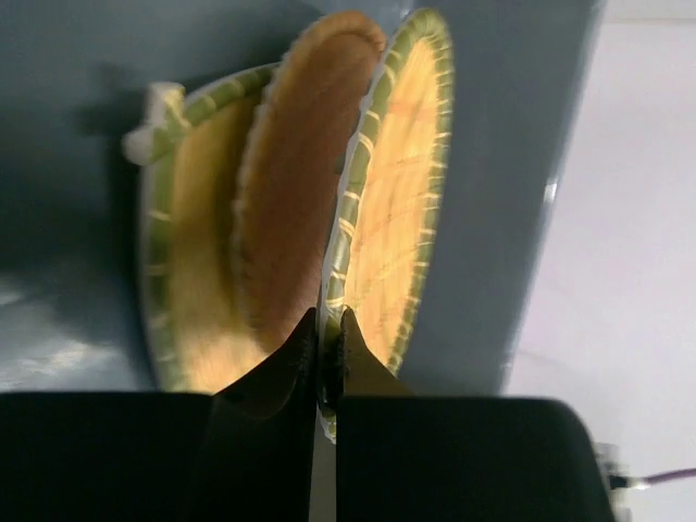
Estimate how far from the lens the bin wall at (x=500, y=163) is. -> ~33.7 centimetres
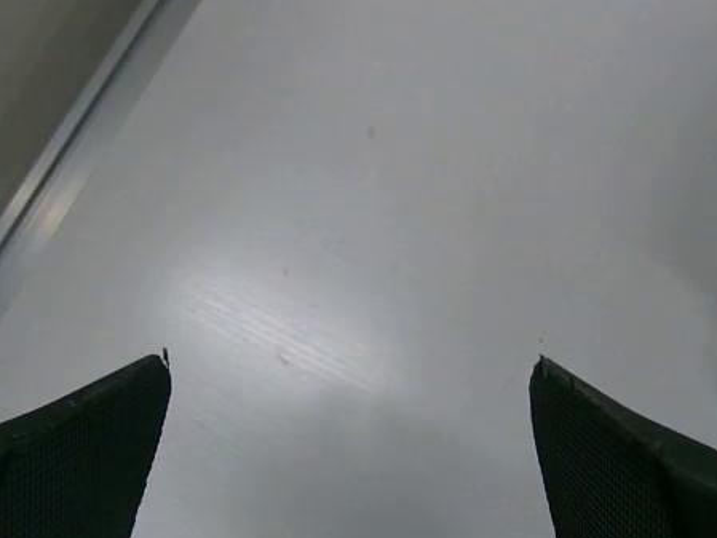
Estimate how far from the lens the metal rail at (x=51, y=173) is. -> ~43.9 centimetres
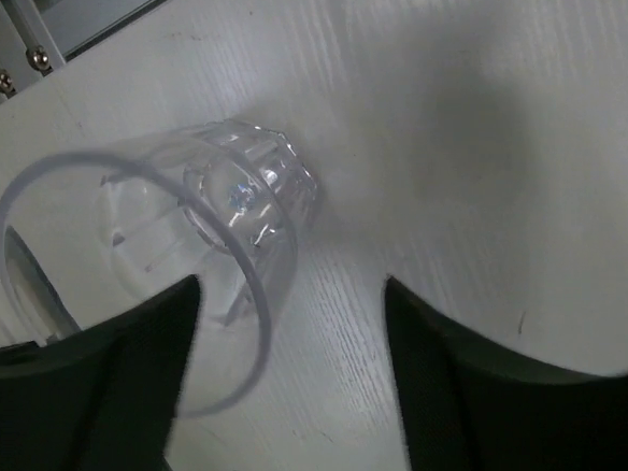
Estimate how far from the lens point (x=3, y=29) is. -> ~19.0 centimetres
